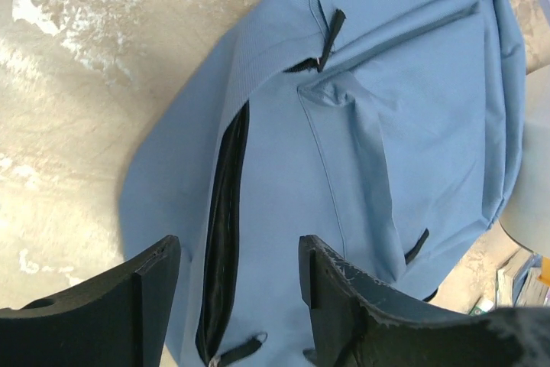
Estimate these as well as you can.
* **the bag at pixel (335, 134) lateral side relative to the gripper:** right
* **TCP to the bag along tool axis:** 14.5 cm
